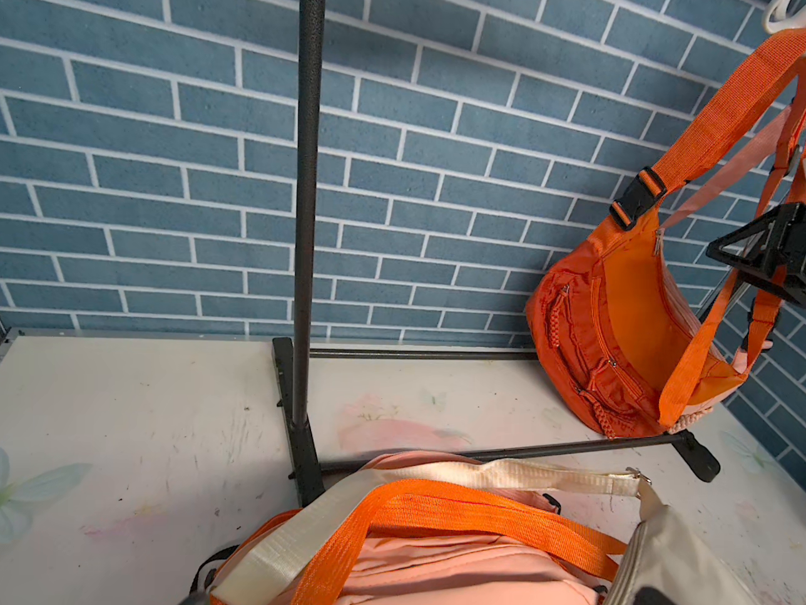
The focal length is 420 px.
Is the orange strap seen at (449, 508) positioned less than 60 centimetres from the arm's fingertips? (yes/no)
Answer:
yes
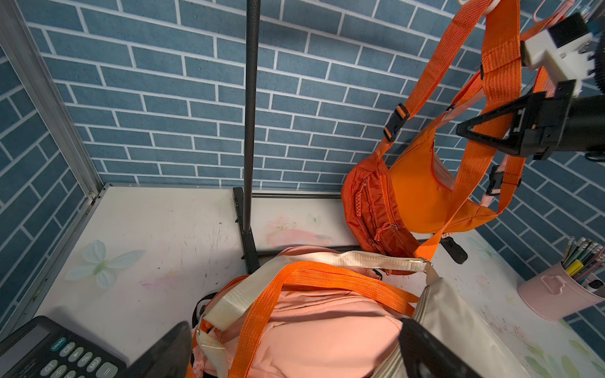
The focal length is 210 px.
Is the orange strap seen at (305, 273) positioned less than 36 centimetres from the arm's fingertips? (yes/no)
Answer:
yes
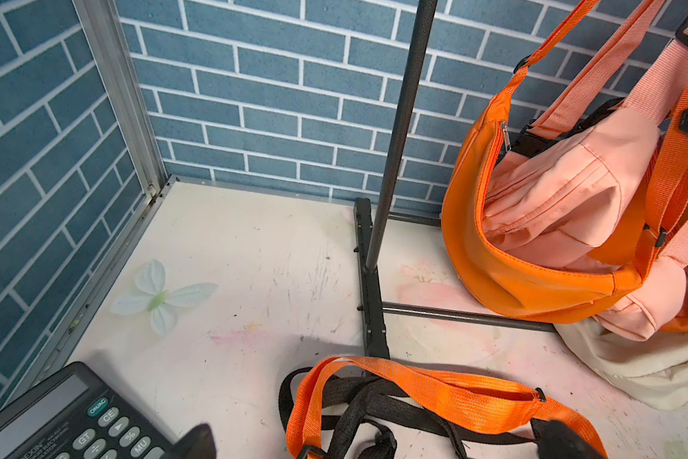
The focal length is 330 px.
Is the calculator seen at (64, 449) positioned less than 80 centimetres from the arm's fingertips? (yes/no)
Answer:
yes
